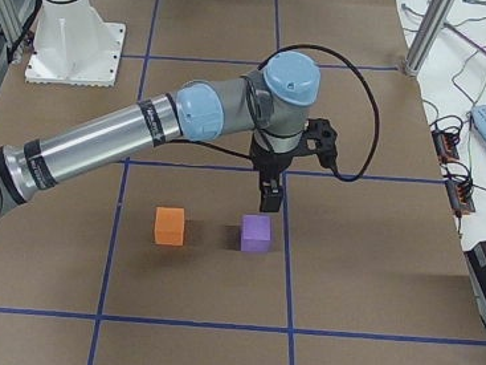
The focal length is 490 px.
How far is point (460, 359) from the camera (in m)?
0.971
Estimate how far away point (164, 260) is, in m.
1.094
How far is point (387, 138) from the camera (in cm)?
130.5
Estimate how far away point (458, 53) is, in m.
1.644
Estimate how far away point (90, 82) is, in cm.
140.6
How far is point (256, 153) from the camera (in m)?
0.788
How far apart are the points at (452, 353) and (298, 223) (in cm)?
40.2
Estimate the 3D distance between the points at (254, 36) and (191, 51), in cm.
21.1
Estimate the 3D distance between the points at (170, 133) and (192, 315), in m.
0.436
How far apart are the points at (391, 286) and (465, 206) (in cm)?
38.4
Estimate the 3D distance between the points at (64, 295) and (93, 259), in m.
0.099
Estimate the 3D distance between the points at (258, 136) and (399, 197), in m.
0.605
